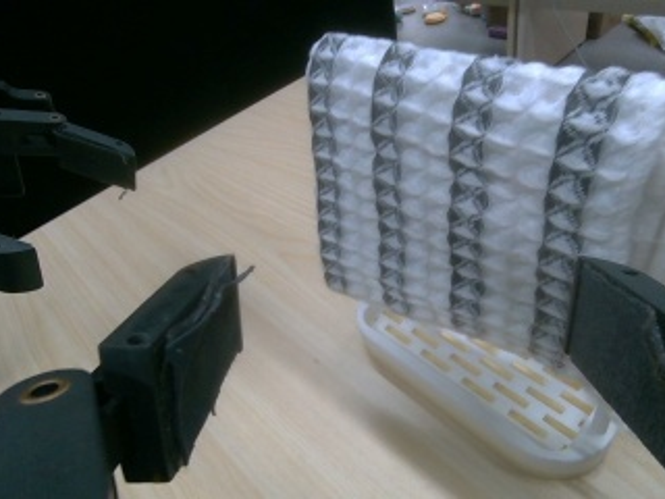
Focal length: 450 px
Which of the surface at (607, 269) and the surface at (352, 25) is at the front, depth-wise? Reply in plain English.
That's the surface at (607, 269).
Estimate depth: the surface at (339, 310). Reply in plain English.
33.7cm or so.
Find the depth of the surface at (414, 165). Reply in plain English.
The camera is 16.7cm from the surface at (414, 165).
